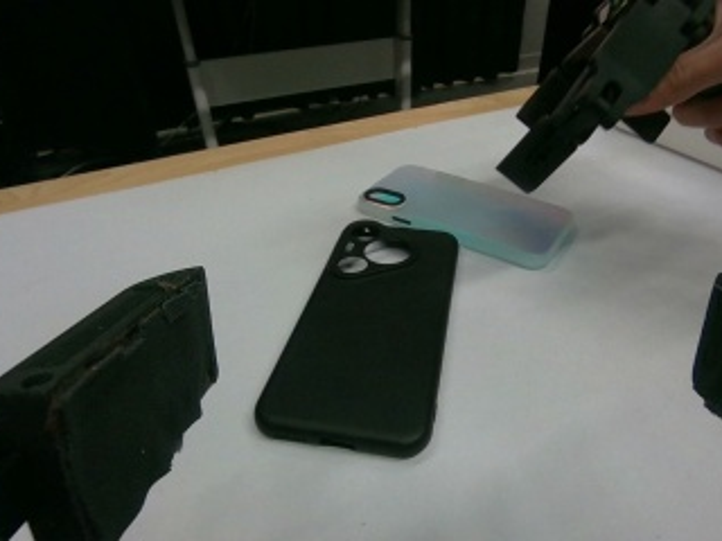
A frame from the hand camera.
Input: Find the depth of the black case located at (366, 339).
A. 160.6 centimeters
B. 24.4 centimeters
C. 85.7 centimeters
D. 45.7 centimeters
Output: B
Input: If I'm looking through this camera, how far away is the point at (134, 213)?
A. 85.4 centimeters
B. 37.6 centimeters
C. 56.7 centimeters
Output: B
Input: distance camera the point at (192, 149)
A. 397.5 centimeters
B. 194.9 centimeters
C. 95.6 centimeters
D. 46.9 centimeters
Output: B
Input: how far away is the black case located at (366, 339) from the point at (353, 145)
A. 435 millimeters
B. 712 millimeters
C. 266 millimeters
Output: C
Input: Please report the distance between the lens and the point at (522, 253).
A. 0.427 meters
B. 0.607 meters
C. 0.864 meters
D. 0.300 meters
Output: D
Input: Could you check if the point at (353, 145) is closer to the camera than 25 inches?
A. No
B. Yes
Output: B
